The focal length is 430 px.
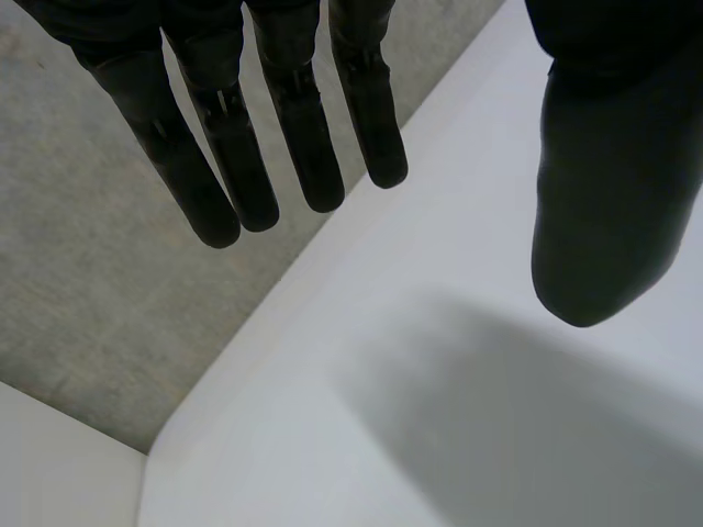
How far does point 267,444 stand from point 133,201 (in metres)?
0.363

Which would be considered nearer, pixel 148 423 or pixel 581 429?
pixel 581 429

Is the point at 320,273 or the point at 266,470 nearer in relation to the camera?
the point at 266,470

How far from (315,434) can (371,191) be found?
33.7 centimetres

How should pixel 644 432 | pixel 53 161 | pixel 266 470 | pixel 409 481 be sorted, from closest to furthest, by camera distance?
pixel 644 432, pixel 409 481, pixel 266 470, pixel 53 161

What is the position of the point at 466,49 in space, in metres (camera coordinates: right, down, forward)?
(0.175, -0.335, 0.660)

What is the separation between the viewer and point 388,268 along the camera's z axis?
37.8 cm

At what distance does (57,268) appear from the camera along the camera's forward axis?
520 millimetres

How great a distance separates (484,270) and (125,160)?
1.522 ft

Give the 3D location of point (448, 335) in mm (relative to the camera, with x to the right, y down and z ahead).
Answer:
(58, 41, 260)

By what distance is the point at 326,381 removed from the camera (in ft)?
1.091

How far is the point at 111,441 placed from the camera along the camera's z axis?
1.789 ft

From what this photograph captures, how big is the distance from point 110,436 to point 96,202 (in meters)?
0.306

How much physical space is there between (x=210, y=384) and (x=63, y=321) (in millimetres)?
197

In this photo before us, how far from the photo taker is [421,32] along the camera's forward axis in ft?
2.100

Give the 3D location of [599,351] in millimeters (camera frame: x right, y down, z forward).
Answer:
(104, 36, 181)

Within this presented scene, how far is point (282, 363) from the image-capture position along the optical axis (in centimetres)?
41.6

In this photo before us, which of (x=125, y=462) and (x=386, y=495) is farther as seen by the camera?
(x=125, y=462)

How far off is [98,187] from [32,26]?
18.3cm

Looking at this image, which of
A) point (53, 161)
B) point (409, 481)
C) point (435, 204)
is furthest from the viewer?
point (53, 161)

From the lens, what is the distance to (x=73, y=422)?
1.735 ft

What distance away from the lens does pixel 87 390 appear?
0.551m

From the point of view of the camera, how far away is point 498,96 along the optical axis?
0.438 metres
